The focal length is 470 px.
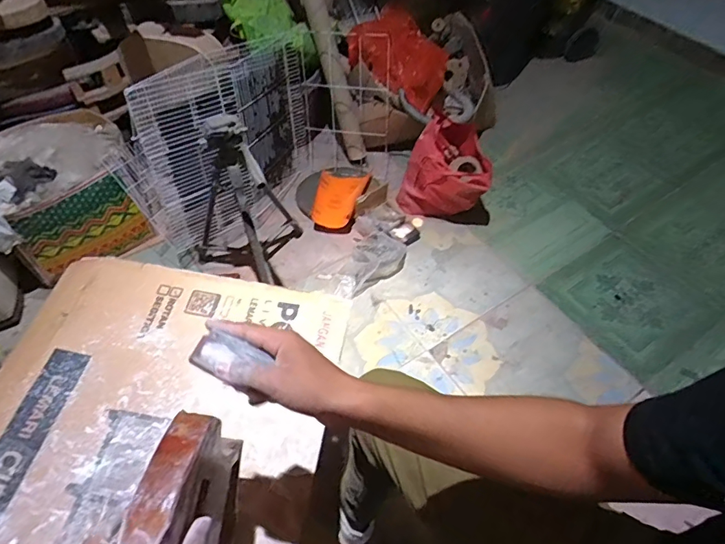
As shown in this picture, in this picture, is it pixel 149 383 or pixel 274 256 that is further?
pixel 274 256

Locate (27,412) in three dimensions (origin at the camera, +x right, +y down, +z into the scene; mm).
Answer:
(-506, 212, 715)

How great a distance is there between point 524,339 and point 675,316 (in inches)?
17.62

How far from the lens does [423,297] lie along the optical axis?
1.381 metres

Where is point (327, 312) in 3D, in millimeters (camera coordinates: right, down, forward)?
(-63, 72, 844)

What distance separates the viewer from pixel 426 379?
48.01 inches

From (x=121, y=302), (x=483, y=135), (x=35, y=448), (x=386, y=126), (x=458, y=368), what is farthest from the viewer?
(x=483, y=135)

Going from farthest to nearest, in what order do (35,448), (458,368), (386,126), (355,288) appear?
(386,126) > (355,288) > (458,368) > (35,448)

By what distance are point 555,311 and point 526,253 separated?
0.679ft

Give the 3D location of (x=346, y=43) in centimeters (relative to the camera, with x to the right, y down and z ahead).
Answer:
(-5.4, -77.8, 161.5)

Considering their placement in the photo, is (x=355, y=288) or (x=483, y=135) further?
(x=483, y=135)

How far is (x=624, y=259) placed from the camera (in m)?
1.435

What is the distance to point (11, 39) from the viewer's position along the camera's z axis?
1.255 meters

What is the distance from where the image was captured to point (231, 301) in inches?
33.46

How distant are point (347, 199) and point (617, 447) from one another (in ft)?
4.096

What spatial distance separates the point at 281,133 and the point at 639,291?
1.185 m

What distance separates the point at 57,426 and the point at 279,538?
1.225 feet

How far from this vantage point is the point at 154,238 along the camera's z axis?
144.0 cm

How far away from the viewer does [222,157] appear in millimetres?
1088

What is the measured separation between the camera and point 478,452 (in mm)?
425

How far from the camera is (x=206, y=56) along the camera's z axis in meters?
1.281

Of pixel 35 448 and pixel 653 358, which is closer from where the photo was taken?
pixel 35 448

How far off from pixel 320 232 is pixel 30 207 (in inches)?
30.16
